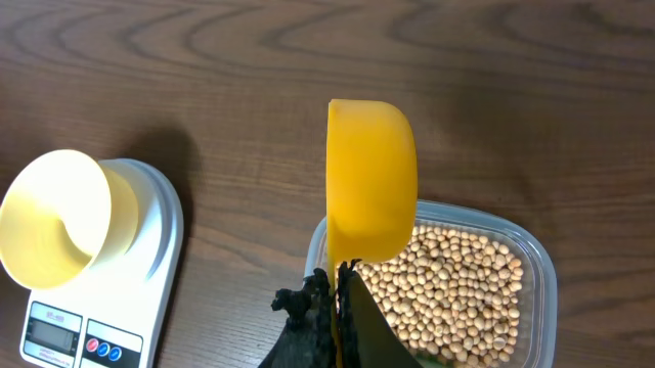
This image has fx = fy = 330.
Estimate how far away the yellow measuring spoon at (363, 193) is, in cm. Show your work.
Physical size ≈ 2.8 cm
Endpoints: (326, 193), (417, 193)
Apparent size = 417 − 326 = 91 px
Distance = focal length × physical size ÷ apparent size = 330 × 2.8 ÷ 91 = 10.2 cm
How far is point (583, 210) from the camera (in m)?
0.269
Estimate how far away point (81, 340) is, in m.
0.323
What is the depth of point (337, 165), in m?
0.094
